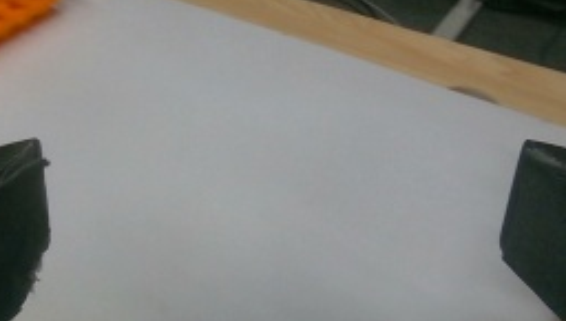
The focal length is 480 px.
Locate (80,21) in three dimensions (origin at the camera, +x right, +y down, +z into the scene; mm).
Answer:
(-184, -127, 412)

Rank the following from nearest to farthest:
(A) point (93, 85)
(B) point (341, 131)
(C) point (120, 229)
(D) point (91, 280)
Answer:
1. (D) point (91, 280)
2. (C) point (120, 229)
3. (B) point (341, 131)
4. (A) point (93, 85)

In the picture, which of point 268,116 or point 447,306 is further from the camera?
point 268,116

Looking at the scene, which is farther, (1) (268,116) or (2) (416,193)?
(1) (268,116)

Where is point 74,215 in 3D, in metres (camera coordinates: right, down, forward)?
(-0.120, 0.032, 0.266)

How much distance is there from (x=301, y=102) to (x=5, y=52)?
0.825 ft

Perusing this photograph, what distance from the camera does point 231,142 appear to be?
1.027ft

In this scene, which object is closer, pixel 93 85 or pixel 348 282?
pixel 348 282

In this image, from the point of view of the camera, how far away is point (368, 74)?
1.214 feet

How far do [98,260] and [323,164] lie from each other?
0.471 feet

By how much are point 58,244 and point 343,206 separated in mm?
160

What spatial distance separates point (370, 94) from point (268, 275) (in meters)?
0.165

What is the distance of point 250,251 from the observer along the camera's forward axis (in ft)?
0.847

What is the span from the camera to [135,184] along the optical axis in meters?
0.284

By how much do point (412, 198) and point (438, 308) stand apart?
0.067 metres

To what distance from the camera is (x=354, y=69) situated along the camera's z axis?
374 mm

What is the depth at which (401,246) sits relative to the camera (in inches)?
10.47

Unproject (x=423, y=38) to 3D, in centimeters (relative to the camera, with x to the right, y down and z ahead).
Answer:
(12.5, -11.0, 44.5)

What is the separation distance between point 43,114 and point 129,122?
0.065m

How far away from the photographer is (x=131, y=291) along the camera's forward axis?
0.779ft

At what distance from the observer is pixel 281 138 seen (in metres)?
0.318

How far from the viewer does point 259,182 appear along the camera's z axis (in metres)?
0.292

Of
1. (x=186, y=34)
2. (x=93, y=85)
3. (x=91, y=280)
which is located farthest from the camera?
(x=186, y=34)
